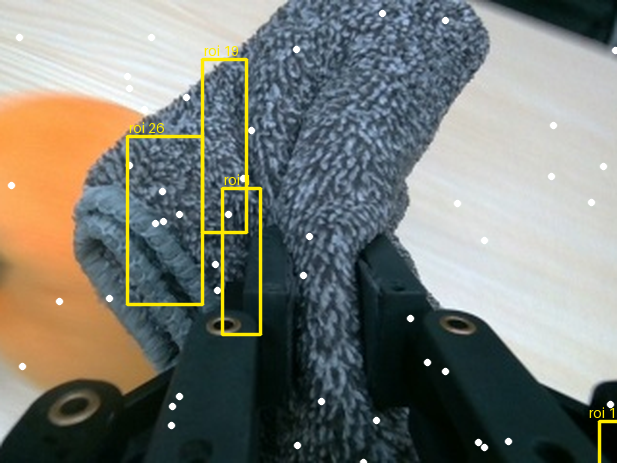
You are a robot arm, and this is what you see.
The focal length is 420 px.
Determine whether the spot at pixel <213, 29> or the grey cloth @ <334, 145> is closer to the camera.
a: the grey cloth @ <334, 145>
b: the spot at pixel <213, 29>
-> a
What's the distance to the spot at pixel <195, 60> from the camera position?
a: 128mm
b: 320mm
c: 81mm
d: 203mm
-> b
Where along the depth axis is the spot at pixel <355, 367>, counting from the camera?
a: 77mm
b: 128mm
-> a
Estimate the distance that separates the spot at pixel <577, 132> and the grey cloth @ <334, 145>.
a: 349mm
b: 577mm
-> a
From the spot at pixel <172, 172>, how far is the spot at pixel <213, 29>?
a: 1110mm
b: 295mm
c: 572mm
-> b
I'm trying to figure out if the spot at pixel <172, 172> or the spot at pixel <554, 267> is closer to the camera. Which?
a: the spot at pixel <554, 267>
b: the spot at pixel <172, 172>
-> b
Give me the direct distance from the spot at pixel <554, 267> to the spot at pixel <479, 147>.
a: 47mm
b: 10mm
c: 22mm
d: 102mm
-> d
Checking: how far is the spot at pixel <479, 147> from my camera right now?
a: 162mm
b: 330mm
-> b
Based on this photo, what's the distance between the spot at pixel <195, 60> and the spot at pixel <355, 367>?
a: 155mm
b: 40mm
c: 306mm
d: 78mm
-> c
